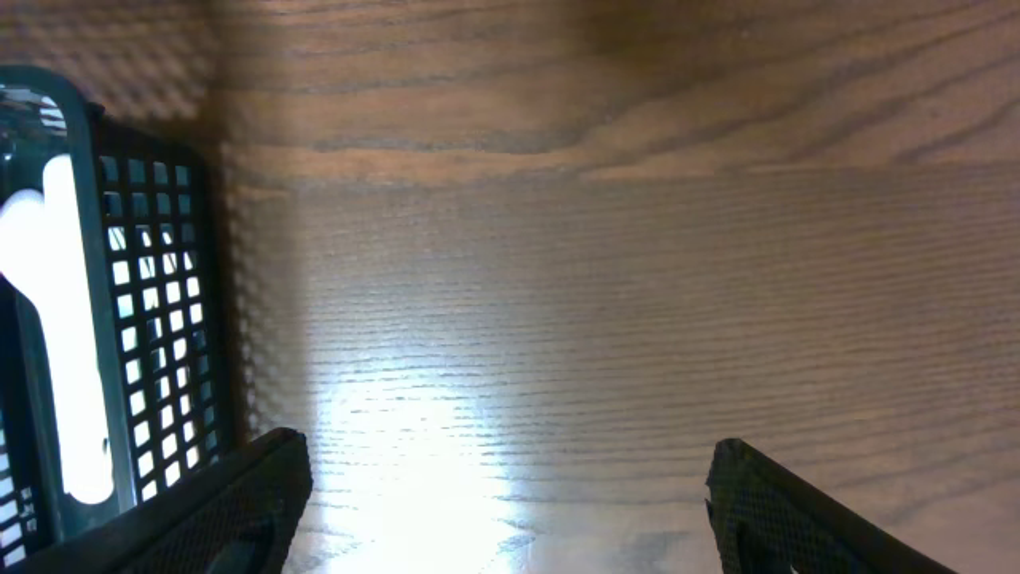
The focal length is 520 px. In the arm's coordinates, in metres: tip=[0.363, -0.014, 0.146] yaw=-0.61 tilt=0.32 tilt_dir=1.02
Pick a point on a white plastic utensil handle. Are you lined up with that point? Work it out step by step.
White plastic utensil handle: at (40, 228)
Spot straight below the gripper: (513, 320)
Error right in the picture: about -0.221 m
Error up in the picture: about 0.043 m
Picture right, in the arm's axes = (cos(yaw), sin(yaw)) = (cos(-0.61), sin(-0.61)) = (0.820, -0.573)
Picture up, in the arm's axes = (-sin(yaw), cos(yaw)) = (0.573, 0.820)
Move = error right * picture right + error up * picture up = -0.221 * (0.820, -0.573) + 0.043 * (0.573, 0.820) = (-0.157, 0.162) m
Target = tip + move = (0.363, -0.014) + (-0.157, 0.162) = (0.206, 0.148) m
Distance to move = sqrt((-0.157)^2 + 0.162^2) = 0.226 m
Lined up (within 0.02 m)? 0.226 >= 0.02, so no
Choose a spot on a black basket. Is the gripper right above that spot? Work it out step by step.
Black basket: at (139, 176)
Spot straight below the gripper: (513, 320)
Error right in the picture: about -0.140 m
Error up in the picture: about 0.063 m
Picture right, in the arm's axes = (cos(yaw), sin(yaw)) = (cos(-0.61), sin(-0.61)) = (0.820, -0.573)
Picture up, in the arm's axes = (-sin(yaw), cos(yaw)) = (0.573, 0.820)
Move = error right * picture right + error up * picture up = -0.140 * (0.820, -0.573) + 0.063 * (0.573, 0.820) = (-0.079, 0.132) m
Target = tip + move = (0.363, -0.014) + (-0.079, 0.132) = (0.284, 0.118) m
Distance to move = sqrt((-0.079)^2 + 0.132^2) = 0.154 m
Lined up (within 0.02 m)? 0.154 >= 0.02, so no
